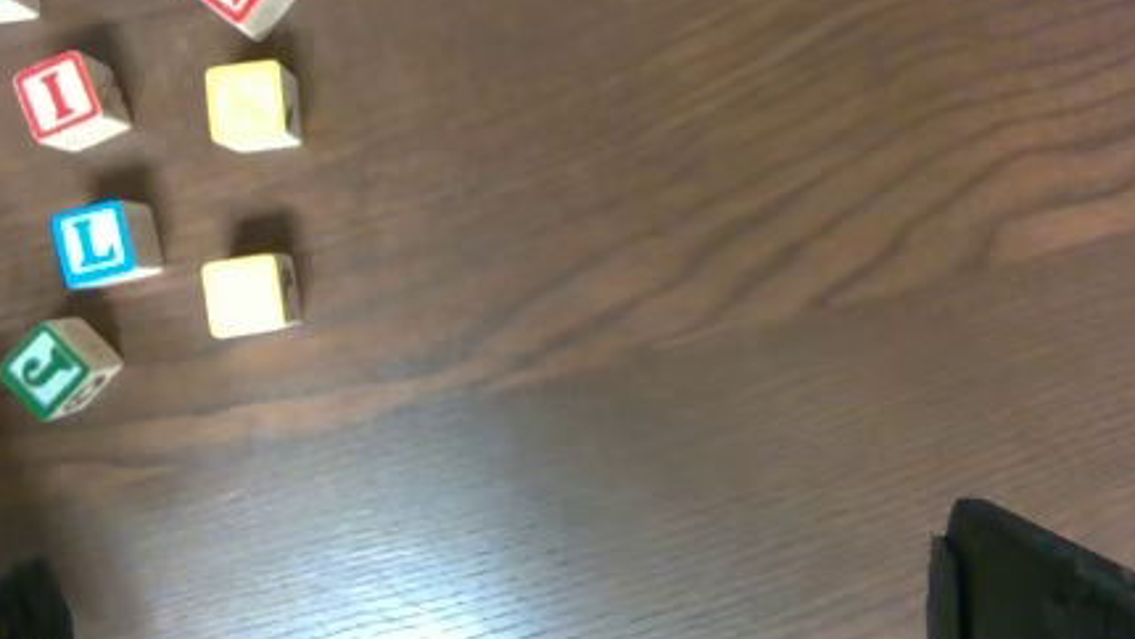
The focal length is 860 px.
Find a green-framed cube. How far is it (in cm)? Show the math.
Pixel: (56, 370)
Endpoints: (26, 402), (95, 333)
Size in the image = √((95 − 26)² + (402 − 333)²) = 98 px
True size ≈ 3.8 cm
Distance = focal length × true size / size in the image = 860 × 3.8 / 98 = 33.3 cm
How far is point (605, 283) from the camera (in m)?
0.372
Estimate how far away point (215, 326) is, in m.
0.347
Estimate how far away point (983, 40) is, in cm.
36.5
